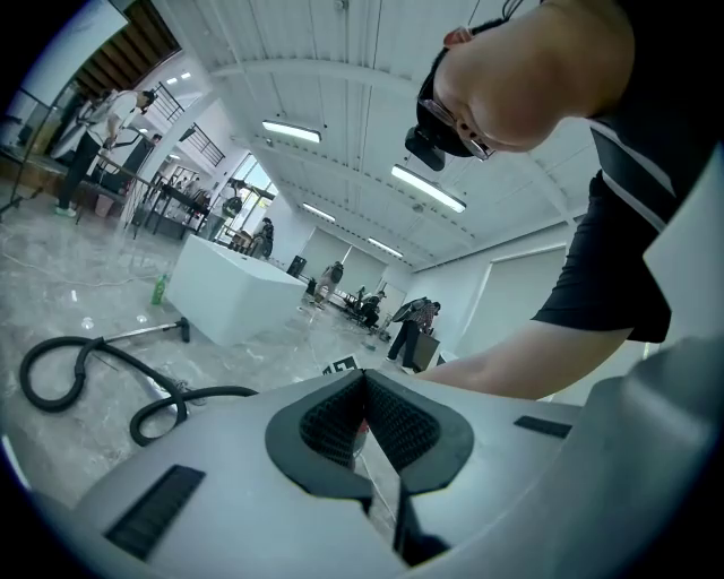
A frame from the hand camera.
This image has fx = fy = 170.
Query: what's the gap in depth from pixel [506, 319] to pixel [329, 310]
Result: ~3.1 metres.
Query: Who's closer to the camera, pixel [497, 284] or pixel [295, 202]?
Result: Pixel [497, 284].
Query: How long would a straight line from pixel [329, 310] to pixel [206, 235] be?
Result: ~3.7 metres.
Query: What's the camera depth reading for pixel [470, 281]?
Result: ~3.2 metres.
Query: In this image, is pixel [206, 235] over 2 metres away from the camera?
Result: Yes.
